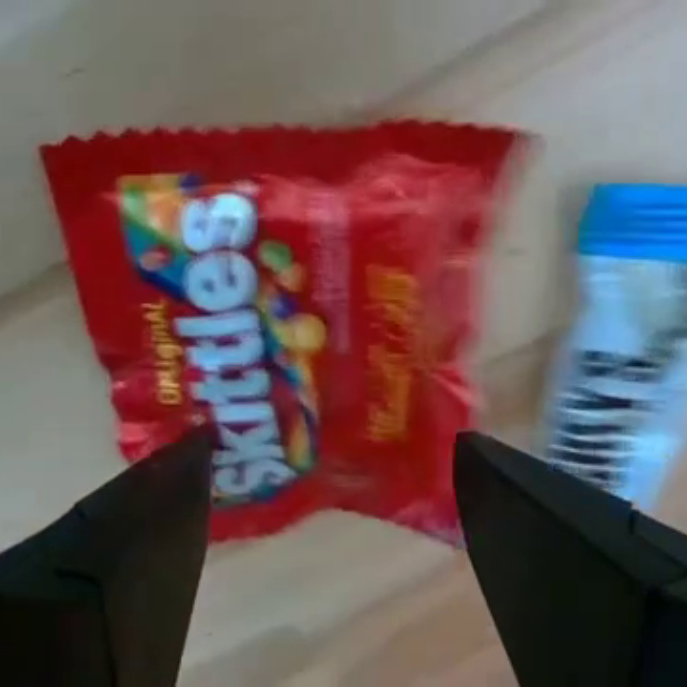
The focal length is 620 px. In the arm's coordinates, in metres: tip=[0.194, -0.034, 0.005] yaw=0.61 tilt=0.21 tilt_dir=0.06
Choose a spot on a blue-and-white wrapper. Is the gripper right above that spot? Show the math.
Blue-and-white wrapper: at (645, 325)
Going straight down, the gripper lands at: (332, 450)
Error right in the picture: about 0.057 m
Error up in the picture: about 0.020 m
Picture right, in the arm's axes = (cos(yaw), sin(yaw)) = (cos(0.61), sin(0.61)) = (0.820, 0.573)
Picture up, in the arm's axes = (-sin(yaw), cos(yaw)) = (-0.573, 0.820)
Move = error right * picture right + error up * picture up = 0.057 * (0.820, 0.573) + 0.020 * (-0.573, 0.820) = (0.035, 0.049) m
Goal = tip + move = (0.194, -0.034) + (0.035, 0.049) = (0.229, 0.015) m
Length of the move = sqrt(0.035^2 + 0.049^2) = 0.060 m
Lined up (within 0.02 m)? 0.060 >= 0.02, so no
